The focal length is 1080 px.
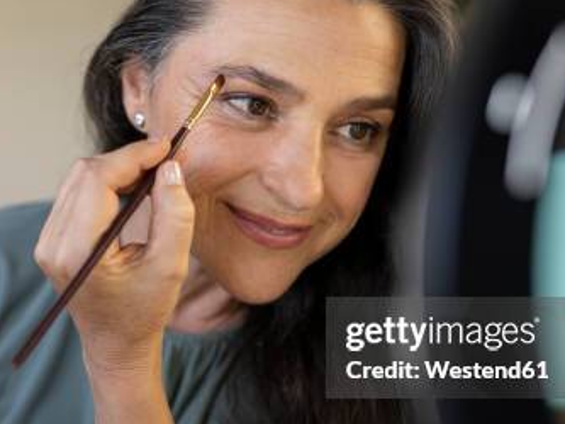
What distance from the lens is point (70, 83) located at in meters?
2.24

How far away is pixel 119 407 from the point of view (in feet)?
1.84

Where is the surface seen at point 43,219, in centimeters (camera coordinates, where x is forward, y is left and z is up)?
(99, 22, -1)

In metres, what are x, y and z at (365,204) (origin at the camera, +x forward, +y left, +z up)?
(0.82, -0.06, 0.01)

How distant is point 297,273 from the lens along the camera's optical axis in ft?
2.58

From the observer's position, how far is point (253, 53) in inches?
27.6

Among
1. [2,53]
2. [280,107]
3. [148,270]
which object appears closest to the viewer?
[148,270]

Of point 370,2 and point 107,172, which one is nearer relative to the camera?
point 107,172

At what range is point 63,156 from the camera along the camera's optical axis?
2.26 meters

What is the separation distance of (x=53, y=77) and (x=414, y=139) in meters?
1.58

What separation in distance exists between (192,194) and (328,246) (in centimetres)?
11

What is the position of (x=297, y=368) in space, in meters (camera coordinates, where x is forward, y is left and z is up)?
(0.85, -0.01, -0.12)

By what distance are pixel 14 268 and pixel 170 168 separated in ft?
1.54

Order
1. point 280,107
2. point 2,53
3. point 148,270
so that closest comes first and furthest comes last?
1. point 148,270
2. point 280,107
3. point 2,53

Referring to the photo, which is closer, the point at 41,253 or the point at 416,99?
the point at 41,253

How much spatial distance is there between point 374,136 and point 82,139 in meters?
0.78

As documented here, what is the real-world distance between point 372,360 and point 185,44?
480mm

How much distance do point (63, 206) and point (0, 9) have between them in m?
1.73

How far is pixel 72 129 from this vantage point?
2.26 m

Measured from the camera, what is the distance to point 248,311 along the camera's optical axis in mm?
893

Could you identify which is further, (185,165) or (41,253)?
(185,165)

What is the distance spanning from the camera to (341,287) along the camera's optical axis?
87 centimetres

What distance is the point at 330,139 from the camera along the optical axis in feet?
2.35
